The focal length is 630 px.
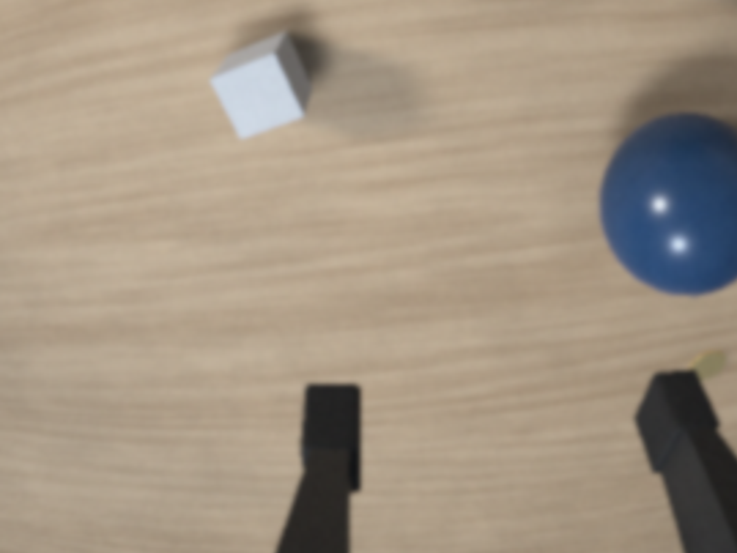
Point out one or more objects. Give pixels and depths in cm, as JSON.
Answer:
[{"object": "ball", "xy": [686, 203], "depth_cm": 17.8}, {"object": "coin", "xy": [708, 365], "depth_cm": 30.6}, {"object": "block", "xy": [264, 86], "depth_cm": 19.7}]

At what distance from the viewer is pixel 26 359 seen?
1.092 ft

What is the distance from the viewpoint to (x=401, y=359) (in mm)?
311

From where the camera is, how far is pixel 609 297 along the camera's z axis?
280 millimetres

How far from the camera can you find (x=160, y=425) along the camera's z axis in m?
0.361

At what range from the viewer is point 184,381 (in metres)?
0.332

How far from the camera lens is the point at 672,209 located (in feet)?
0.593

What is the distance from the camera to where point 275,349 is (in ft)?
1.018
